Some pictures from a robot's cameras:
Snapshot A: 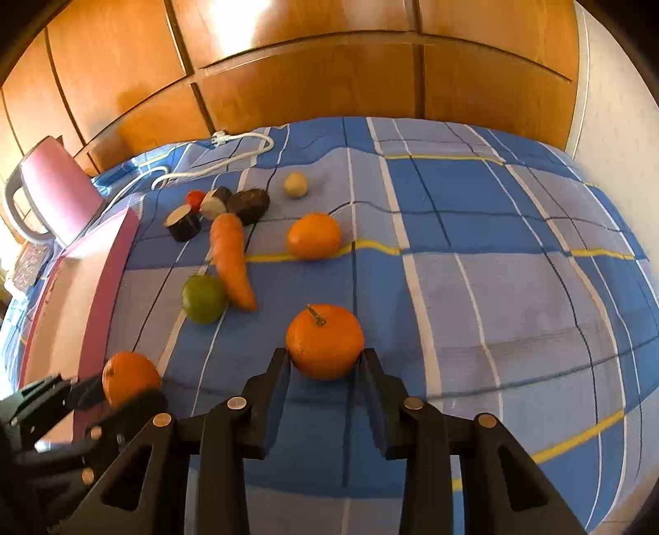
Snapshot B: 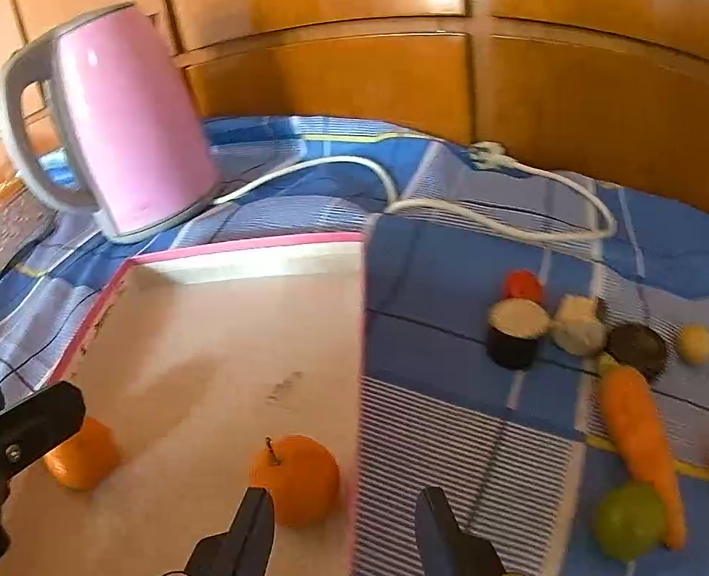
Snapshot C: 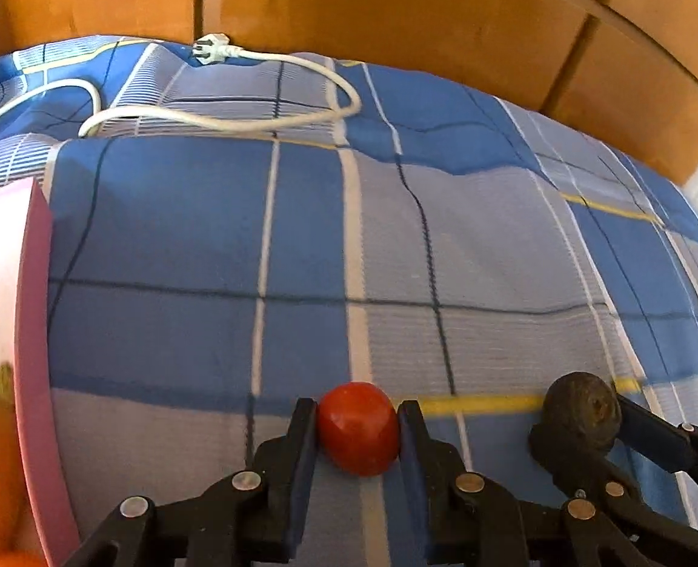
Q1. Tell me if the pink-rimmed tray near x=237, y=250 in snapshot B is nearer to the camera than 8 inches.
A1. no

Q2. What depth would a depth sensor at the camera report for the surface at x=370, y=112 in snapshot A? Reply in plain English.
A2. Relative to the camera, the surface at x=370, y=112 in snapshot A sits at a depth of 14.0 inches.

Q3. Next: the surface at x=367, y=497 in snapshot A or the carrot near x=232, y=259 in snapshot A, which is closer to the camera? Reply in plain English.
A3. Between the carrot near x=232, y=259 in snapshot A and the surface at x=367, y=497 in snapshot A, the nearer to the camera turns out to be the surface at x=367, y=497 in snapshot A.

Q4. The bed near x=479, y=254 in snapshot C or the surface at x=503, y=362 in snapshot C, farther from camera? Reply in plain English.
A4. Seen from the camera, of the bed near x=479, y=254 in snapshot C and the surface at x=503, y=362 in snapshot C the further one is the bed near x=479, y=254 in snapshot C.

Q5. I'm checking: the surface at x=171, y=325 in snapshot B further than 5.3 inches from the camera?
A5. yes

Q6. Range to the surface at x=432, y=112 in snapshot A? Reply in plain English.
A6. The camera depth at the surface at x=432, y=112 in snapshot A is 13.3 inches.

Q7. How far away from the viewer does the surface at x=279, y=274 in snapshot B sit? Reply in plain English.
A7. The depth of the surface at x=279, y=274 in snapshot B is 12.5 inches.

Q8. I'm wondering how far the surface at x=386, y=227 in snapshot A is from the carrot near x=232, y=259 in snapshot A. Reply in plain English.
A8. Measured in 3D, the distance from the carrot near x=232, y=259 in snapshot A to the surface at x=386, y=227 in snapshot A is 4.7 inches.

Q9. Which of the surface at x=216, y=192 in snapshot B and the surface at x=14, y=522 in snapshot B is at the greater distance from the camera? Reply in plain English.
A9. Of the pair the surface at x=216, y=192 in snapshot B and the surface at x=14, y=522 in snapshot B, the one farther out is the surface at x=216, y=192 in snapshot B.

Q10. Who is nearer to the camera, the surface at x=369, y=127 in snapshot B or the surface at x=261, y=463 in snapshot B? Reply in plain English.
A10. In the depth comparison of the surface at x=369, y=127 in snapshot B and the surface at x=261, y=463 in snapshot B, the closer one is the surface at x=261, y=463 in snapshot B.

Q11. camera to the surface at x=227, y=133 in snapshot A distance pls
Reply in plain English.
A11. The surface at x=227, y=133 in snapshot A lies at roughly 15.5 inches from the camera.

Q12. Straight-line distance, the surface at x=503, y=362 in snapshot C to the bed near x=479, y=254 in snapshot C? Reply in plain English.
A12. The distance separating the surface at x=503, y=362 in snapshot C and the bed near x=479, y=254 in snapshot C is roughly 2.4 inches.

